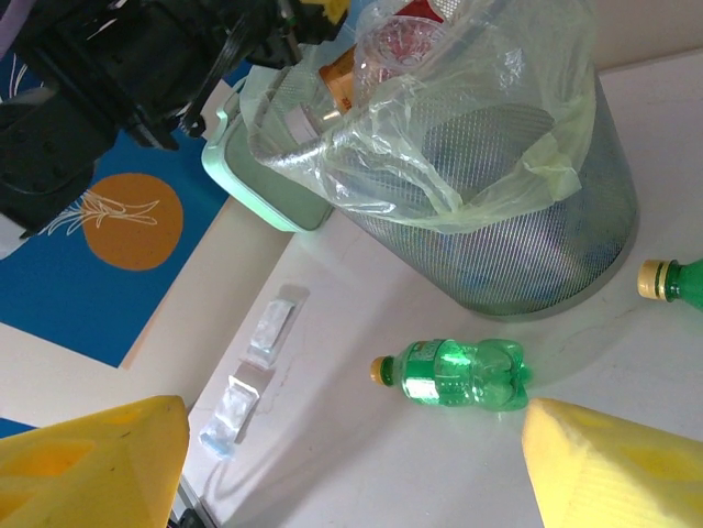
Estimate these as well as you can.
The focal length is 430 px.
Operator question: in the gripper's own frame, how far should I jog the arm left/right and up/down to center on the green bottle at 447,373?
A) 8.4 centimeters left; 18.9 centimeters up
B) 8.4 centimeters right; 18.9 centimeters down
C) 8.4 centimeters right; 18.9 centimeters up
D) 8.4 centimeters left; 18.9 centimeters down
B
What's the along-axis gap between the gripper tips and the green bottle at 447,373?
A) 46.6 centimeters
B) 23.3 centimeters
B
